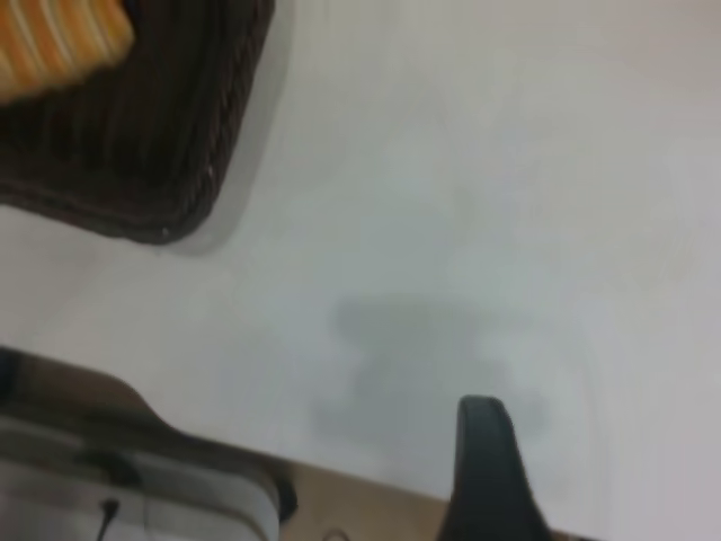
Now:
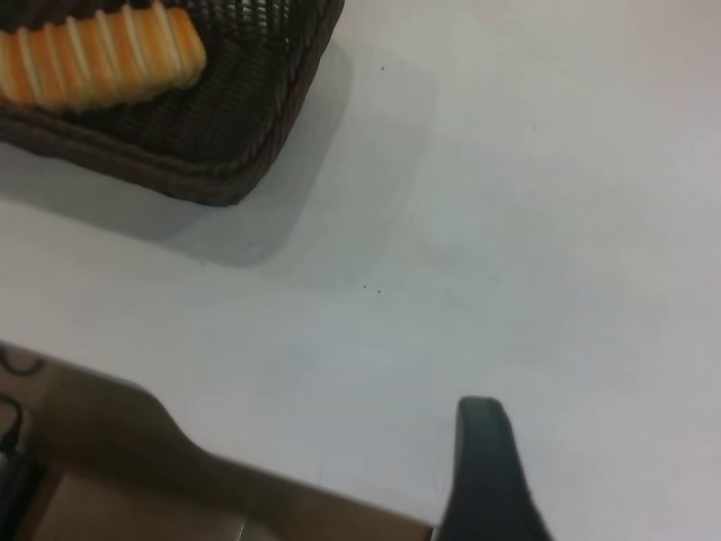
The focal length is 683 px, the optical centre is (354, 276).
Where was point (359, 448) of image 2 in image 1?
[312, 420]
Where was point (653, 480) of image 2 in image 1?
[560, 434]
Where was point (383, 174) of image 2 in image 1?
[330, 147]
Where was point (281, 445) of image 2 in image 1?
[244, 421]
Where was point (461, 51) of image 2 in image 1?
out of view
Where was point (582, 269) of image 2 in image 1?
[519, 244]
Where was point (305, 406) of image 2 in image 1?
[264, 386]
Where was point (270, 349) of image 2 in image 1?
[229, 336]
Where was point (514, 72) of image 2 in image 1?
[468, 17]
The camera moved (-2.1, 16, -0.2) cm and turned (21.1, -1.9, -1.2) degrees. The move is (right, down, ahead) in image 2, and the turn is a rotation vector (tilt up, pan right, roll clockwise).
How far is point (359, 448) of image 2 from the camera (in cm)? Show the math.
Match in image 1: (312, 420)
Lens distortion: small
Corrected for the turn = (312, 420) rotated by (-21.1, 1.9, 1.2) degrees = (323, 718)
Parallax in y = 718 - 448 = 270 px
Pixels from centre = 718 - 276 = 442 px
Depth = (focal length * move down - pixels from centre * move ahead) / parallax = (683 * 16 - 442 * (-0.2)) / 270 = (10928 - (-88.4)) / 270 = 11016.4 / 270 = 40.8 cm
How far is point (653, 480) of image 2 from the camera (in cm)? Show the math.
Match in image 1: (560, 434)
Lens distortion: small
Corrected for the turn = (560, 434) rotated by (-21.1, 1.9, 1.2) degrees = (618, 749)
Parallax in y = 749 - 480 = 269 px
Pixels from centre = 749 - 276 = 473 px
Depth = (focal length * move down - pixels from centre * move ahead) / parallax = (683 * 16 - 473 * (-0.2)) / 269 = (10928 - (-94.6)) / 269 = 11022.6 / 269 = 41.0 cm
